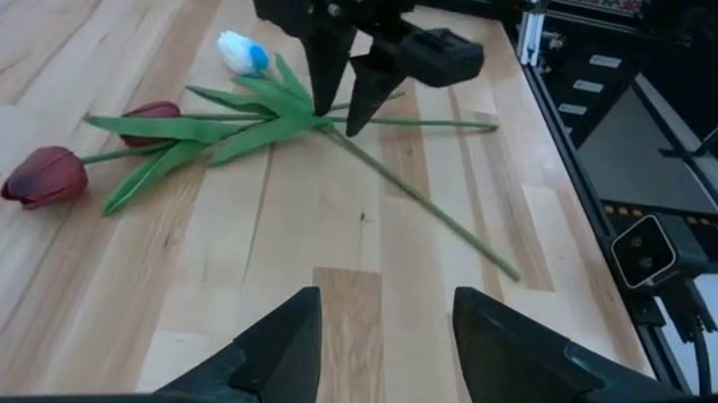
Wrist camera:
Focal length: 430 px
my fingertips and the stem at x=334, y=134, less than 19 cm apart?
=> no
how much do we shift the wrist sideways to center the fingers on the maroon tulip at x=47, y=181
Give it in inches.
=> 7.7 in to the left
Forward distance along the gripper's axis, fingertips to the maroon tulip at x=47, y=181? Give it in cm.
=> 16.1 cm
